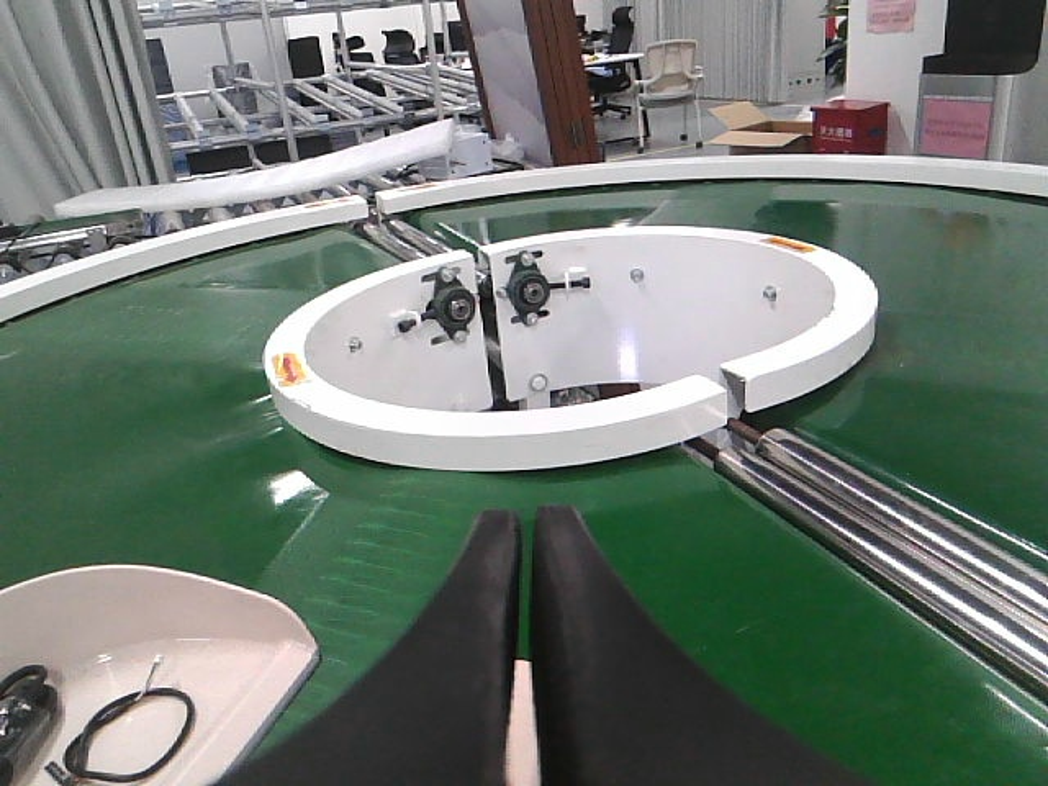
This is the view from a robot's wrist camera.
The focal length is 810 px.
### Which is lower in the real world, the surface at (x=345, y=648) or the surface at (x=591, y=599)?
the surface at (x=345, y=648)

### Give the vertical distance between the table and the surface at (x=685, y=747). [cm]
approx. 26.8 centimeters

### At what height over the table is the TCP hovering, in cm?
approx. 25.1 centimeters

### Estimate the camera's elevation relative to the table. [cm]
approx. 32.5 centimeters

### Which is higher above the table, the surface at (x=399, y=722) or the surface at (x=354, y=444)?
the surface at (x=399, y=722)

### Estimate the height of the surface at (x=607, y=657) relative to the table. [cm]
approx. 26.6 centimeters

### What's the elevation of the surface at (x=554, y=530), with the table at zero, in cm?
approx. 26.0 centimeters

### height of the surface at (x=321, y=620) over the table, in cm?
approx. 0.0 centimeters

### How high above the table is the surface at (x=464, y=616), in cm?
approx. 26.4 centimeters

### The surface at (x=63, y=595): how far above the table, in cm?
approx. 5.0 centimeters

